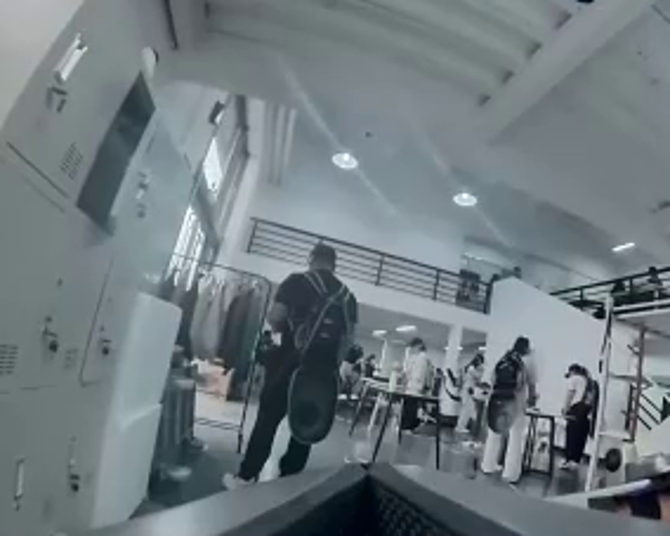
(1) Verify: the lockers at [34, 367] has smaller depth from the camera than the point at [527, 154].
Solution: yes
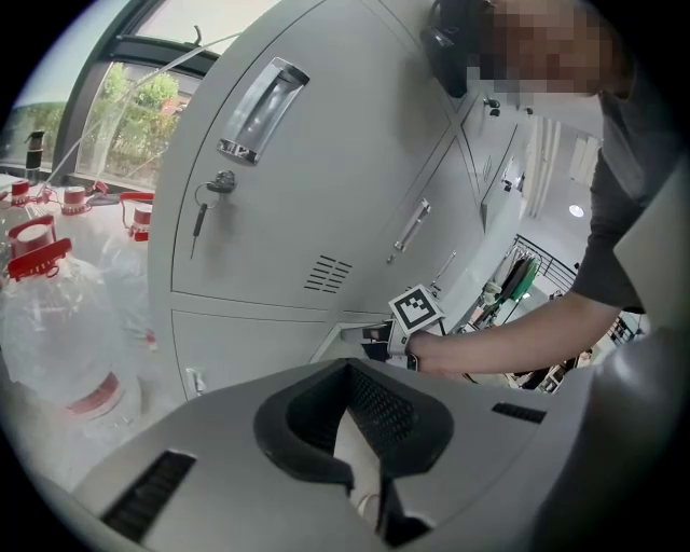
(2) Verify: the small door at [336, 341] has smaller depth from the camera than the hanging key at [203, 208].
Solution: no
